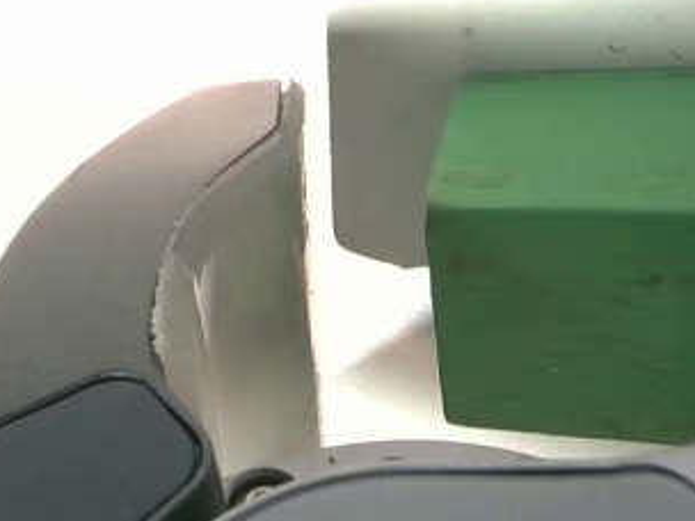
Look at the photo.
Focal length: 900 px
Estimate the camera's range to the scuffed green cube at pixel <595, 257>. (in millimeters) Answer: About 106 millimeters.
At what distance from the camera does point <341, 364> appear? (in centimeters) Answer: Depth: 18.8 centimeters.
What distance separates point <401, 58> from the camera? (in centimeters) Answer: Roughly 14.1 centimeters.
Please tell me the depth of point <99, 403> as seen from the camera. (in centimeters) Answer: Roughly 7.4 centimeters.
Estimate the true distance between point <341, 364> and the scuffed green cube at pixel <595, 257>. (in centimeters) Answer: About 9.0 centimeters.
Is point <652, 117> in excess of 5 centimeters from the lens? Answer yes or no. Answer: yes
